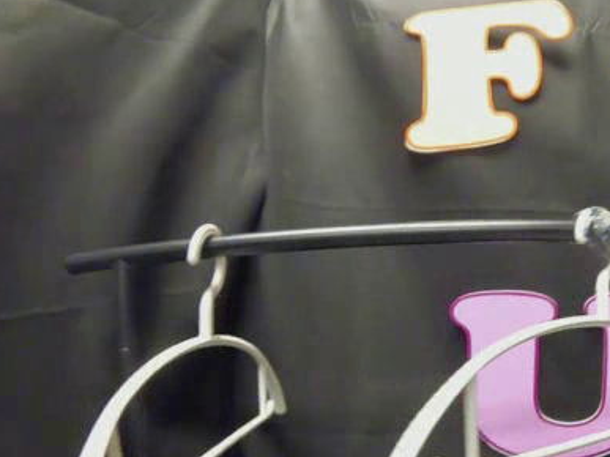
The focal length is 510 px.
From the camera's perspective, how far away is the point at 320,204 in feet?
2.465

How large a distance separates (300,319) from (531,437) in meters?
0.375

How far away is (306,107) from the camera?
2.649 ft

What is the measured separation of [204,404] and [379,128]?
20.42 inches

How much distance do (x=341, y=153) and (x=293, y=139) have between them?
0.290 ft

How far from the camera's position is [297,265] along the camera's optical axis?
28.89 inches

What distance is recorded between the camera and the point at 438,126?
71.7 centimetres

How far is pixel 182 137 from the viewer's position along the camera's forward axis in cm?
73.0

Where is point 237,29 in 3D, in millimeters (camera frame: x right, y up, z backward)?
(-161, 410, -865)

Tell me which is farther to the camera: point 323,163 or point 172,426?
point 323,163

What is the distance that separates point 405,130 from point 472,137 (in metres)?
0.099

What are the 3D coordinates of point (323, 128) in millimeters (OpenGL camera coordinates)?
(20, 176, -785)

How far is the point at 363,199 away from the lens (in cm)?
72.8

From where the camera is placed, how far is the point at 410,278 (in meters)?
0.668

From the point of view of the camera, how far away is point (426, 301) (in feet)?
2.140

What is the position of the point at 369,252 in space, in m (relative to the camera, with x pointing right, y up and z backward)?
(0.090, -0.039, -0.701)

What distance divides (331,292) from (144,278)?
0.265 m

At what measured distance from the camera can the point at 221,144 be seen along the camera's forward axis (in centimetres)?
79.2

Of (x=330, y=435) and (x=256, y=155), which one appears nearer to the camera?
(x=330, y=435)
